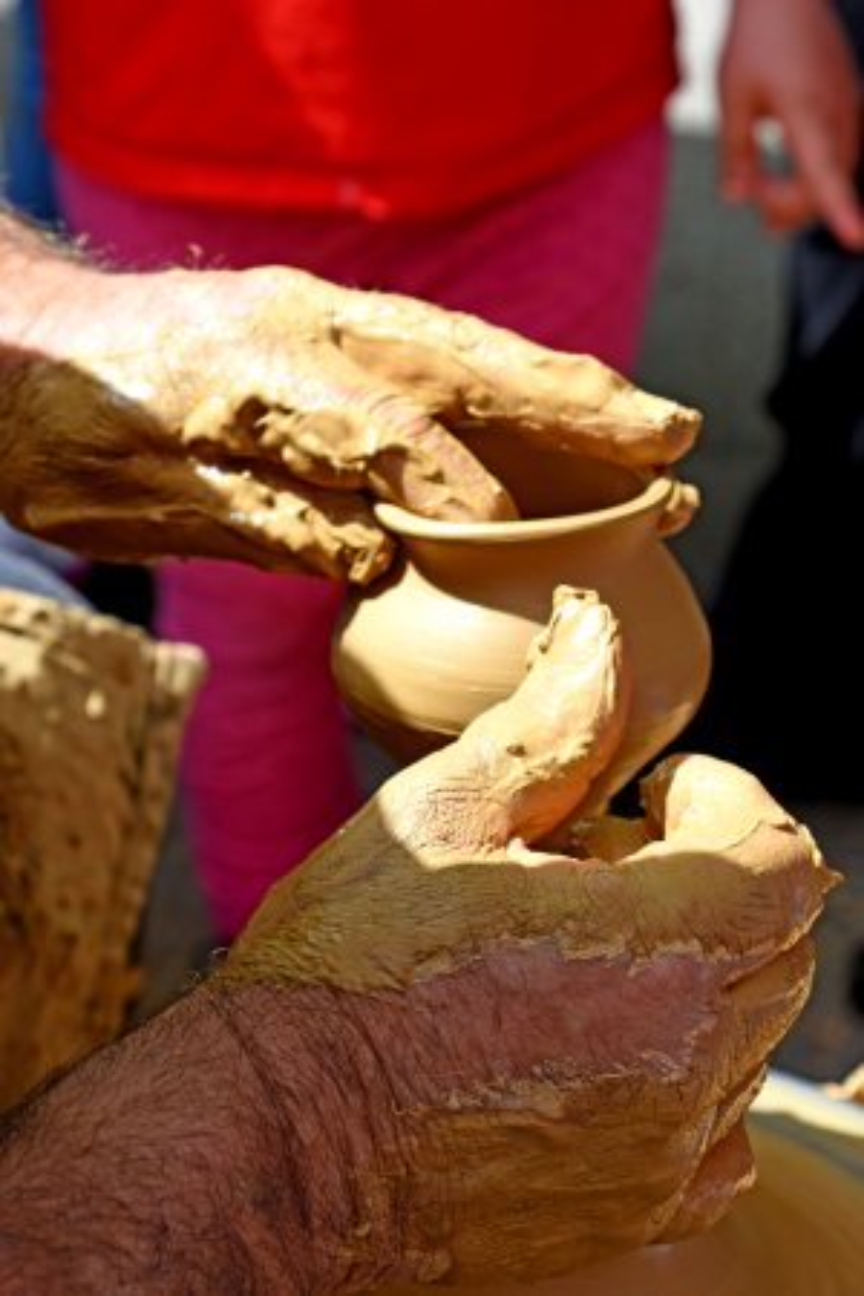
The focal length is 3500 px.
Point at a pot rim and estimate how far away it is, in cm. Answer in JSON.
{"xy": [525, 525], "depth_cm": 95.9}
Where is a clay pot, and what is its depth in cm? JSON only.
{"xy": [508, 600], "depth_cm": 97.0}
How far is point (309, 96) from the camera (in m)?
1.403
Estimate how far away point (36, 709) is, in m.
1.219
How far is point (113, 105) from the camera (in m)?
1.431
